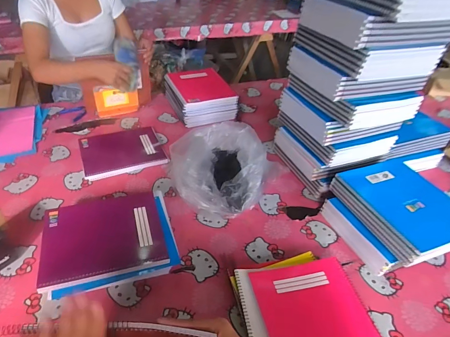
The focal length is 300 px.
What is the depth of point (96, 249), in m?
0.637
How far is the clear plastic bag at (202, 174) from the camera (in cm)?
82.4
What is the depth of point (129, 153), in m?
0.954
